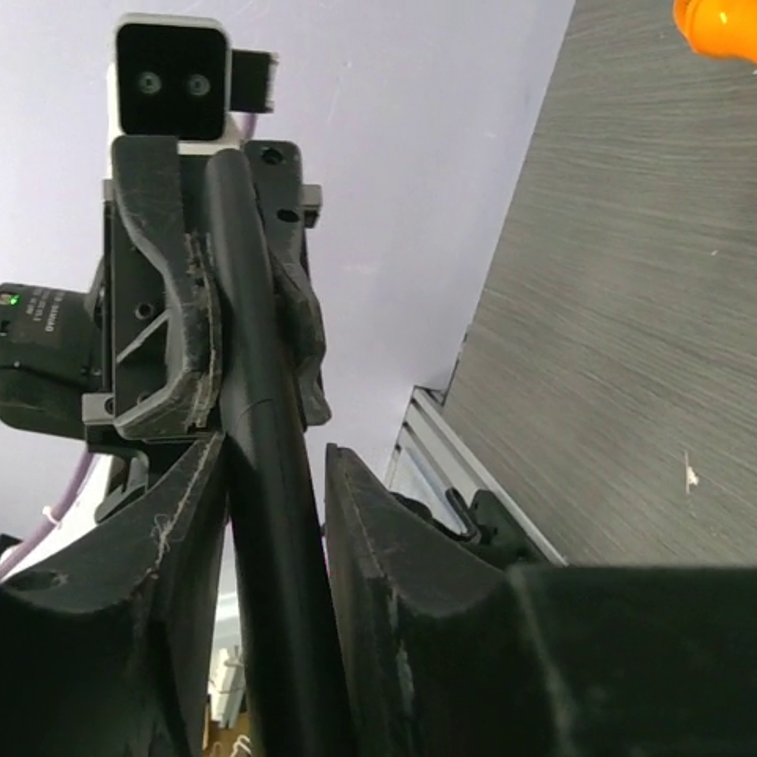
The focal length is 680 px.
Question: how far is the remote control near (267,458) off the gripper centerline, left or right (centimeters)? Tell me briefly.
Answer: Estimate: 0.1cm left.

